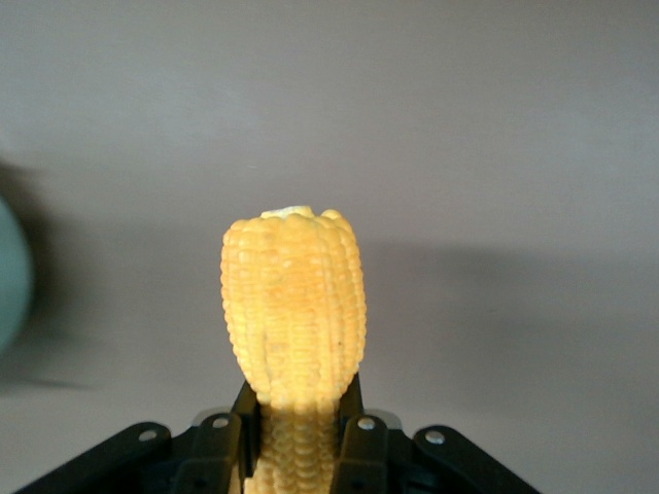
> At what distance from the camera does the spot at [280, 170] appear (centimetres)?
Approx. 38.6 cm
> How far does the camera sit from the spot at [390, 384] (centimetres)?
Approx. 41.9 cm
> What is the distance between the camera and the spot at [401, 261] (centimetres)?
Approx. 39.5 cm
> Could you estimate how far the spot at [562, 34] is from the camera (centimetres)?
Approx. 35.0 cm
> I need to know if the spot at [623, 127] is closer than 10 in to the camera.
Nope
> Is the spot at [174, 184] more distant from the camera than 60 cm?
Nope
